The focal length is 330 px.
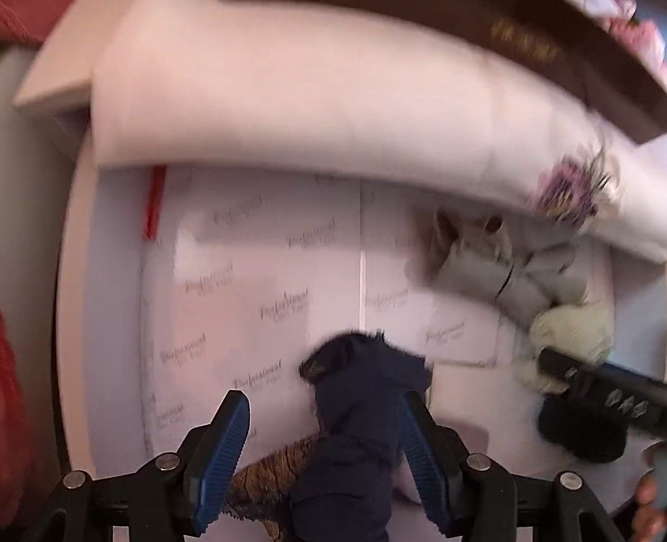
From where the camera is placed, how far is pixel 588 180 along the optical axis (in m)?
0.169

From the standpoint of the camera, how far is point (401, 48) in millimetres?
142

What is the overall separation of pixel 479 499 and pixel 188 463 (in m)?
0.067

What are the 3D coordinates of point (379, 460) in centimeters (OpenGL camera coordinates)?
(3.0, -11.7, -18.3)

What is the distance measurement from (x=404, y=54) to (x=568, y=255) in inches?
9.40

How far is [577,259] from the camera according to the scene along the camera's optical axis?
27.9 centimetres

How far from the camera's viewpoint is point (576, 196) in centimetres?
17.5

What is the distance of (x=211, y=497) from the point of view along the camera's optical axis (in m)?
0.061

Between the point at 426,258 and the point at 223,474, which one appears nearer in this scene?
the point at 223,474

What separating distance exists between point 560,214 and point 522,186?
42mm

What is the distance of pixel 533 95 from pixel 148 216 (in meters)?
0.293

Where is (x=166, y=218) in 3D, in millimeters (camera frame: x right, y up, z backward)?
(-135, 46, -246)

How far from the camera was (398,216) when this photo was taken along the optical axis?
10.62 inches

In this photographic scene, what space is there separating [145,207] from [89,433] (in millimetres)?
175

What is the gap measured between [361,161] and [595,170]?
0.532 feet

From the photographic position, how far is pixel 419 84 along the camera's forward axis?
0.145 meters

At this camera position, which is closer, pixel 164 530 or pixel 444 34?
pixel 164 530

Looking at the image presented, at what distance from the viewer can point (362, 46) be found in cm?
13.8

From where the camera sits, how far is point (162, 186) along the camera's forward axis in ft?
0.812

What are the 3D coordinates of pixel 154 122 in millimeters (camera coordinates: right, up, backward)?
(-84, 73, -132)

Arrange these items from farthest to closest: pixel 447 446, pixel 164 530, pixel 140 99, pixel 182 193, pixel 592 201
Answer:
pixel 182 193, pixel 592 201, pixel 140 99, pixel 447 446, pixel 164 530

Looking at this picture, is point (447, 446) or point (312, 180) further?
point (312, 180)

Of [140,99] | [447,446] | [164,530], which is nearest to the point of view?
[164,530]
